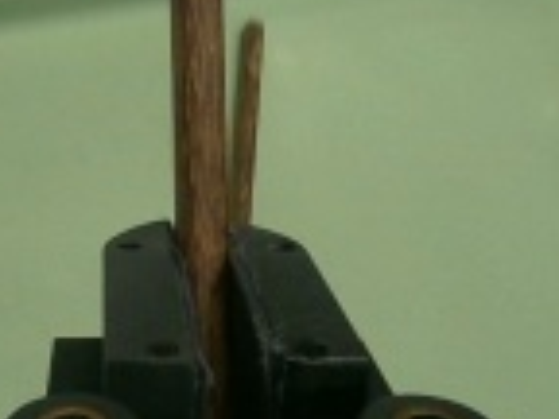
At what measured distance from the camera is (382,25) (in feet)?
1.10

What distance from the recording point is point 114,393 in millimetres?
76

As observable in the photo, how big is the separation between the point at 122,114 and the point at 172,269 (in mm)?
156

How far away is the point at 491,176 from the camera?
32.6cm

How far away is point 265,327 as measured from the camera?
8.6 cm

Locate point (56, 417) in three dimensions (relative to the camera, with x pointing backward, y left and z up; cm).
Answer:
(-7.1, 1.9, -1.8)

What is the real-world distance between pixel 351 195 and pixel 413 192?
28mm

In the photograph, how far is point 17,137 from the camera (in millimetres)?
220

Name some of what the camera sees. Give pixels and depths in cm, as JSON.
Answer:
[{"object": "chopstick", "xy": [196, 32], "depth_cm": 10.5}]

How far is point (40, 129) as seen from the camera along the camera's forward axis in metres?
0.23

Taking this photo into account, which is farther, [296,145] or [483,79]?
[483,79]

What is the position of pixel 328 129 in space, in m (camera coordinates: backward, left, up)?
(-0.291, -0.014, 0.026)

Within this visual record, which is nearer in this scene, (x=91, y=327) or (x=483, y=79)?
(x=91, y=327)

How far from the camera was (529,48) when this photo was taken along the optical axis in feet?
1.26

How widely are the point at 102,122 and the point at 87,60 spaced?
0.02 metres

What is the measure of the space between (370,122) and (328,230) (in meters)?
0.05

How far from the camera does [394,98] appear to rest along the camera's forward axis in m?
0.32
